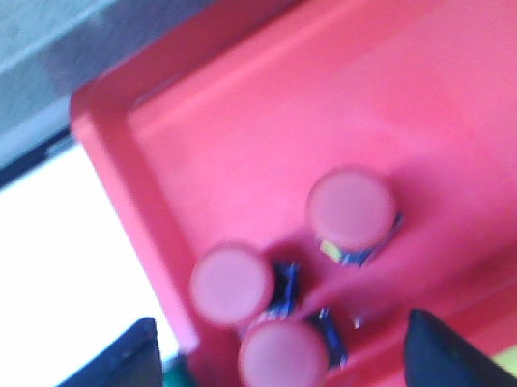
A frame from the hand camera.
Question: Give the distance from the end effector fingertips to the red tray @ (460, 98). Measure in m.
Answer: 0.208m

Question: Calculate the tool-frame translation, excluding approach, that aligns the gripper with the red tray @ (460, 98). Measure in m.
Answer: right 0.100m and up 0.041m

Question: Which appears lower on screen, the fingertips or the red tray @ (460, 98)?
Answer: the fingertips

